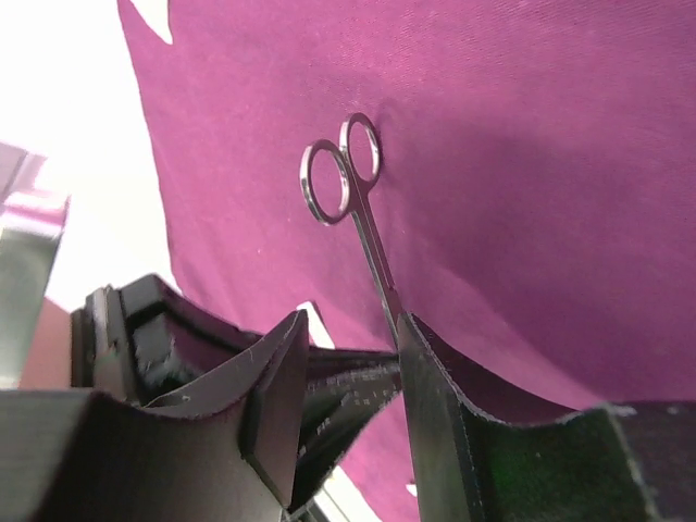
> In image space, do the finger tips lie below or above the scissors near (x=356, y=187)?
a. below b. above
a.
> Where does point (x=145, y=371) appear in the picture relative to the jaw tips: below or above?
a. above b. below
b.
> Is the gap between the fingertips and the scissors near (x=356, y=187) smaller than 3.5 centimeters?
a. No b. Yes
a.
